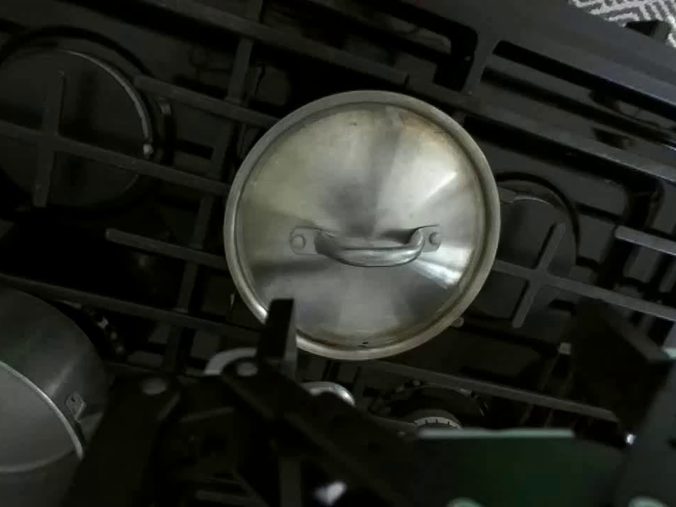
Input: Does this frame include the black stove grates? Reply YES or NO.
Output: YES.
